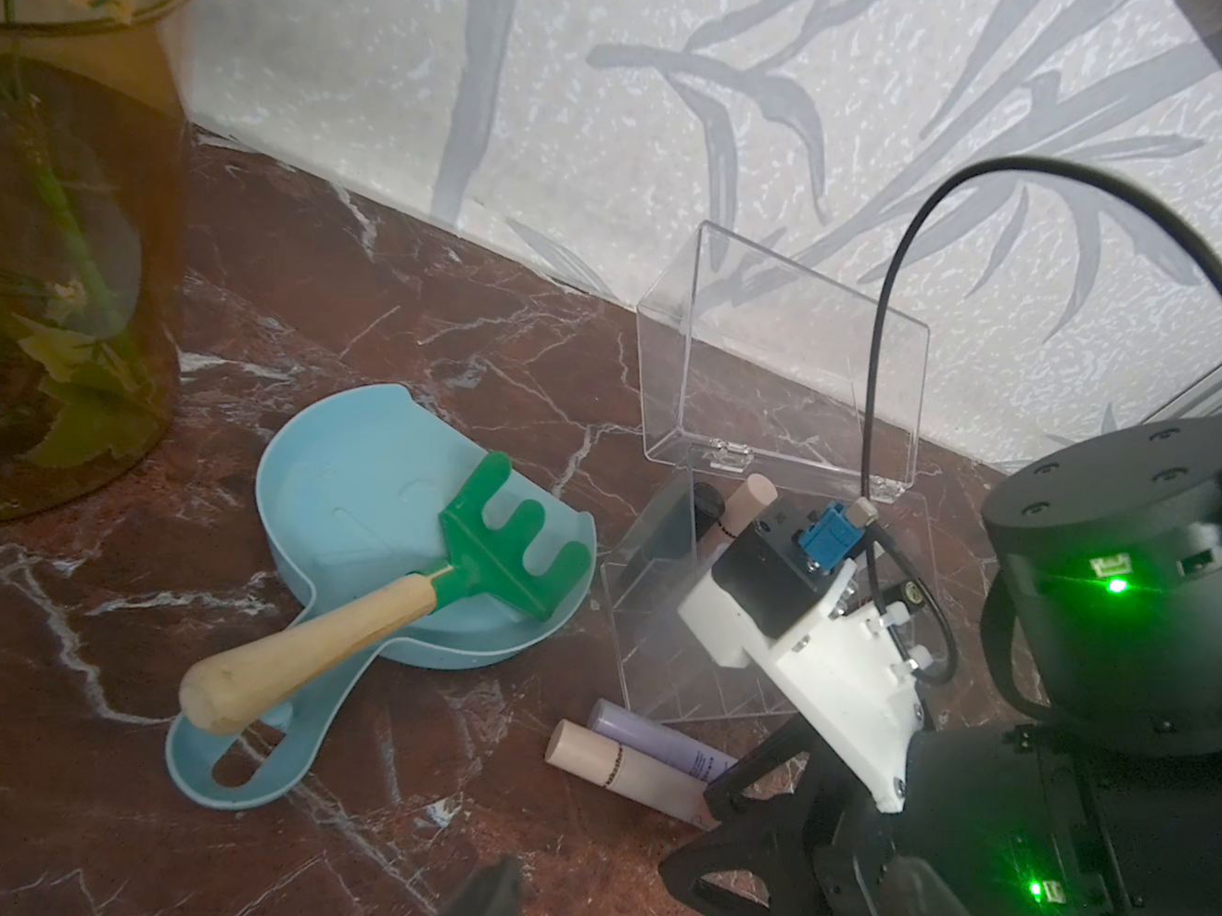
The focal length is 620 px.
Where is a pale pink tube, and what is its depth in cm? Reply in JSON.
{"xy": [581, 750], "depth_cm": 27.1}
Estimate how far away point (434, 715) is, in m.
0.262
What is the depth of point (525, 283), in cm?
44.8
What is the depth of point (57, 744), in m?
0.198
